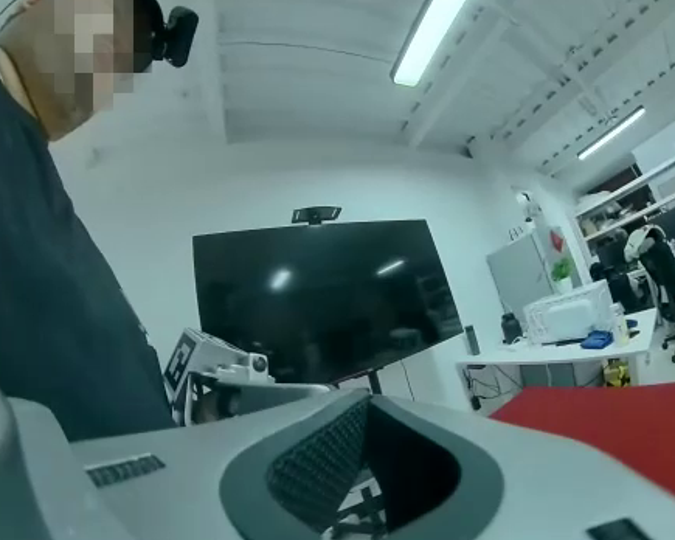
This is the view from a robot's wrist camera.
Input: Work out whether the large dark screen at (320, 289) or the surface at (362, 230) is the more distant one.
Output: The surface at (362, 230) is more distant.
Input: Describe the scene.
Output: A person in a dark top, wearing a black device on the head, stands at the left of a white-walled room. A big switched-off display with a camera-like device on top stands in the middle, and a white desk holding a basket and other items is on the right. Part of a grey gripper fills the foreground, with a red surface beside it.
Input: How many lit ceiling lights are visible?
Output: Two, not counting reflections.
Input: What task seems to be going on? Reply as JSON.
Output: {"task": "unclear", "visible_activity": "a person in a dark top stands close to the gripper, wearing a device on the head", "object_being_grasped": null}
Input: Which one's further back, the surface at (498, 308) or the surface at (242, 294)?
Output: It's the surface at (498, 308).
